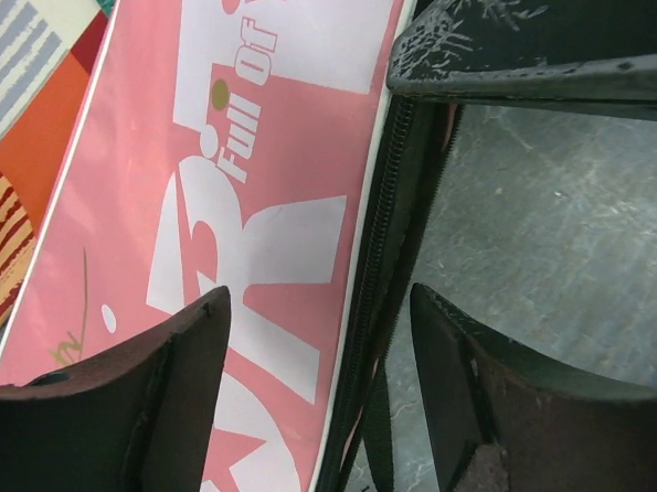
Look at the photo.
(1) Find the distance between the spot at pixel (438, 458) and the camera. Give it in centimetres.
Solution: 11.7 cm
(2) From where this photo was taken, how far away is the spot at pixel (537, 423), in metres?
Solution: 0.062 m
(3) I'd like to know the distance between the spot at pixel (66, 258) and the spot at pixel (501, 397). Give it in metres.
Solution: 0.249 m
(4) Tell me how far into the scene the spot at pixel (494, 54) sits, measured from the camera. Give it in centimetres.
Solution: 9.2 cm
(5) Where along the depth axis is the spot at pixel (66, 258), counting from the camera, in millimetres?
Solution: 245 mm
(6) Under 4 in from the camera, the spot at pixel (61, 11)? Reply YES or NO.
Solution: NO
